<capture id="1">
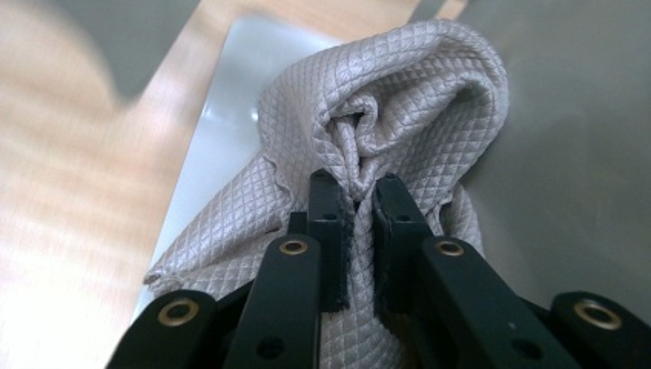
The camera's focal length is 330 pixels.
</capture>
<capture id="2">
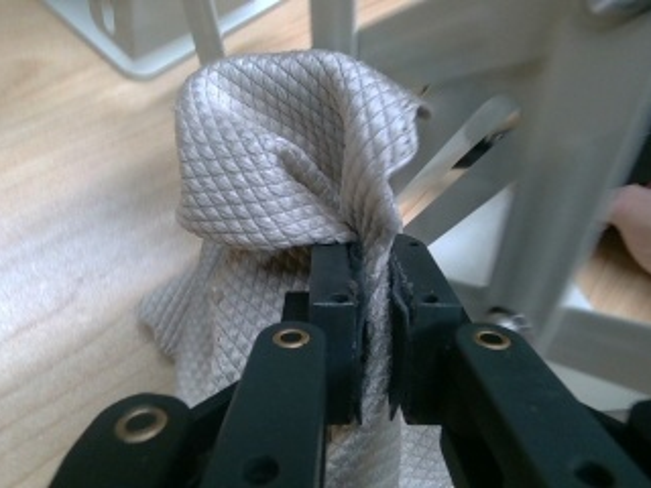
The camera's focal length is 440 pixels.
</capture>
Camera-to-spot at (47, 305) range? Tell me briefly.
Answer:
About 14.8 centimeters.
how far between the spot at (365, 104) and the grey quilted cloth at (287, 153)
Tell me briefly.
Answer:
Roughly 2.1 centimeters.
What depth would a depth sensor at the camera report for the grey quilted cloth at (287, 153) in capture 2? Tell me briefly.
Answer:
Around 10.1 centimeters.
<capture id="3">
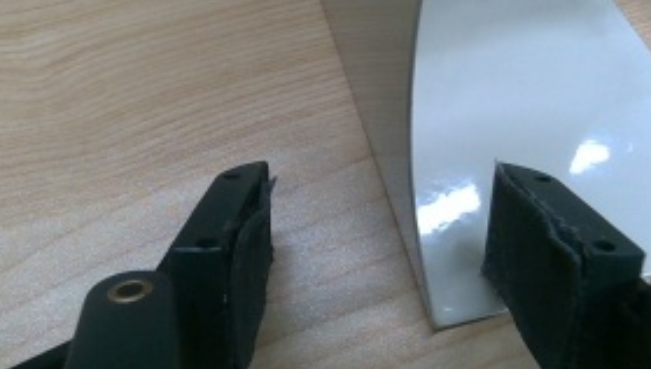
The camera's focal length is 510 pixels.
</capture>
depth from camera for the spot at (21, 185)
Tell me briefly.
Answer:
The camera is 11.9 centimeters from the spot at (21, 185).
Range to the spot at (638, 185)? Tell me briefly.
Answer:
Roughly 12.0 centimeters from the viewpoint.
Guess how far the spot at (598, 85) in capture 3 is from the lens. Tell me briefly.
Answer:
About 13.6 centimeters.
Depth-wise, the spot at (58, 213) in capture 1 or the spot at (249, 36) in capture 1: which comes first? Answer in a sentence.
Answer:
The spot at (58, 213) in capture 1 is closer to the camera.
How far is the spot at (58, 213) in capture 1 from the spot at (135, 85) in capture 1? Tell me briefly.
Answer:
Somewhere around 4.9 centimeters.
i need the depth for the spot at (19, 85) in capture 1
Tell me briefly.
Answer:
Close to 11.0 centimeters.
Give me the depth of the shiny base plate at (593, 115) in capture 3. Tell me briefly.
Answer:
Close to 13.1 centimeters.
